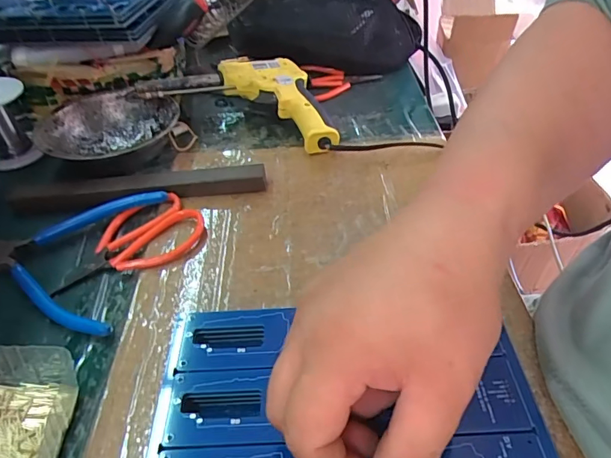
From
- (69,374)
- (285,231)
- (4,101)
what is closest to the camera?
(69,374)

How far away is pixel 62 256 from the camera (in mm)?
355

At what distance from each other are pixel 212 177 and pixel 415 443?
0.275 m

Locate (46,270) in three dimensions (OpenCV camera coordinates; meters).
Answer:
(-0.193, 0.031, 0.343)

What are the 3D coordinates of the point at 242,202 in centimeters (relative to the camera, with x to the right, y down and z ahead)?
(-5.4, -2.3, 39.4)

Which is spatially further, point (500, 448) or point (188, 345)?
point (188, 345)

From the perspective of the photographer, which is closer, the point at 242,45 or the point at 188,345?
the point at 188,345

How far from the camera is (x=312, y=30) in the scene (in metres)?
0.522

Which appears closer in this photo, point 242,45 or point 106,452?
point 106,452

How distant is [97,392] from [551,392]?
0.840 ft

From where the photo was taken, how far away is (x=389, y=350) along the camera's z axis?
0.172 metres

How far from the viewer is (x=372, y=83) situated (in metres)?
0.533

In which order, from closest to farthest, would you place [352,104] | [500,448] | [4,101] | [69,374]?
[500,448] → [69,374] → [4,101] → [352,104]

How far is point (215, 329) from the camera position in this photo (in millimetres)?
275

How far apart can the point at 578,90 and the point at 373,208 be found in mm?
163

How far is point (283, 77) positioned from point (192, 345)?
313 mm

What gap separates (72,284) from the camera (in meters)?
0.331

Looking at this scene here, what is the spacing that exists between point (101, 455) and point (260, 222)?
0.629 ft

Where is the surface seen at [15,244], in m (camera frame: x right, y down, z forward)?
(-0.220, 0.012, 0.351)

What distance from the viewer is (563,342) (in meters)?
0.269

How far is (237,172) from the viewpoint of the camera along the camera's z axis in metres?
0.393

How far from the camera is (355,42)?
54.2 cm

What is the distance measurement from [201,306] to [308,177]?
6.27 inches
